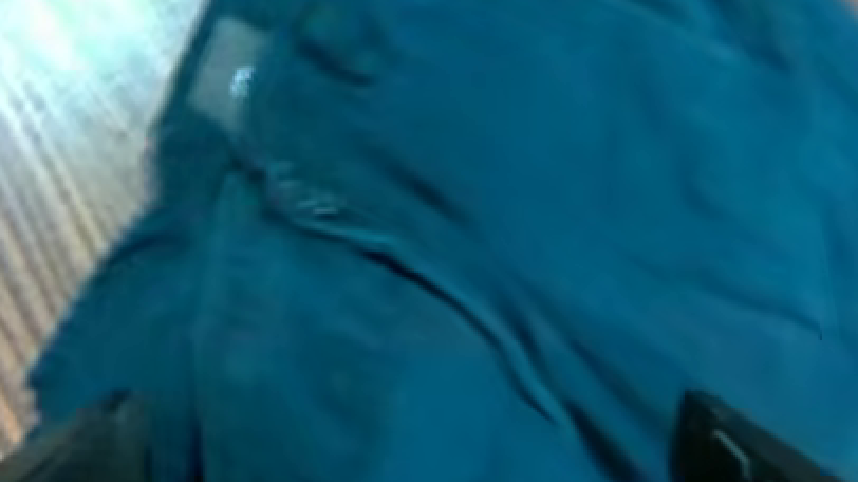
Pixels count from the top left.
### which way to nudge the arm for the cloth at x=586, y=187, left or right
Right.

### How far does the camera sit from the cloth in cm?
28.8 cm.

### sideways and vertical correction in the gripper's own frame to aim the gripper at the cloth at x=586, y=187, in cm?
Right: 7.3 cm / down: 5.7 cm.

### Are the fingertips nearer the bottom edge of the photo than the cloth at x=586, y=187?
Yes.

